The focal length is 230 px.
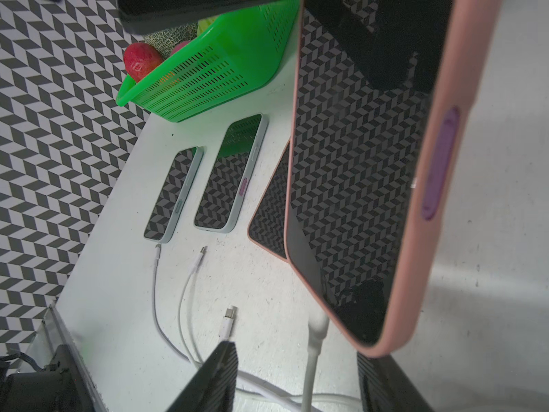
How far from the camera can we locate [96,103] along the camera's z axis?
0.575 m

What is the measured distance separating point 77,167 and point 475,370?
736 millimetres

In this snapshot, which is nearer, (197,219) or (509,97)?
(509,97)

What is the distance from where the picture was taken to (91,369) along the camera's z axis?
30.7cm

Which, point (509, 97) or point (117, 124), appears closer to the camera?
point (509, 97)

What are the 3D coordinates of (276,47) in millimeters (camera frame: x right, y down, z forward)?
(3, -198, 315)

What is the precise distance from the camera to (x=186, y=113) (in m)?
0.434

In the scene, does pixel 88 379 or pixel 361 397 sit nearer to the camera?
pixel 361 397

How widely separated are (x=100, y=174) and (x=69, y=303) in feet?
0.948

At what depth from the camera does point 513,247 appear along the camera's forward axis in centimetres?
11.7

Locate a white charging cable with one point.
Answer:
(313, 342)

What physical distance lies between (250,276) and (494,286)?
6.58 inches

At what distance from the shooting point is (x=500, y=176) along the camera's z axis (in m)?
0.130

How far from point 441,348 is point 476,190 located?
8.6 cm

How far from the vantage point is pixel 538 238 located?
0.113 metres

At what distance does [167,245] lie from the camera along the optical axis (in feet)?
1.047

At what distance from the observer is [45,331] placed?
469mm

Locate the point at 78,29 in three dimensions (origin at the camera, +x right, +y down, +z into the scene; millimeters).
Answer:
(-458, -384, 548)
